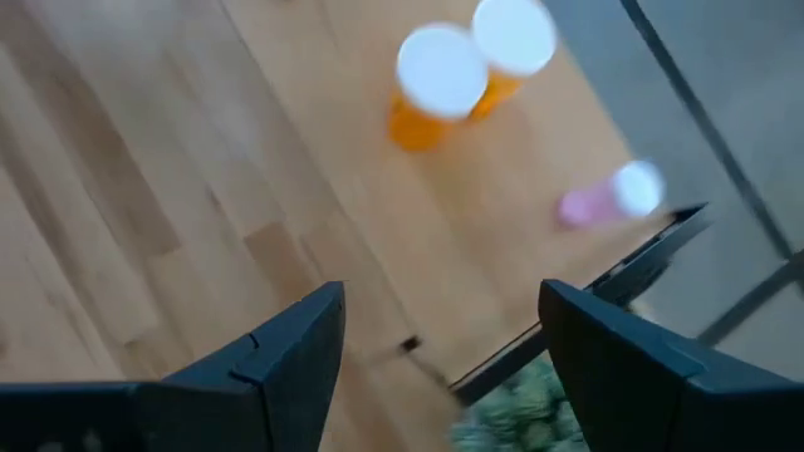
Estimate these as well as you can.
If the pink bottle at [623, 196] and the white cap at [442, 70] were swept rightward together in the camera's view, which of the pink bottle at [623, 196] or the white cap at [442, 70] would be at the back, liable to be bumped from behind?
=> the white cap
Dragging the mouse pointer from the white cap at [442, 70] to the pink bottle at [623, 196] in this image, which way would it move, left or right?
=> right
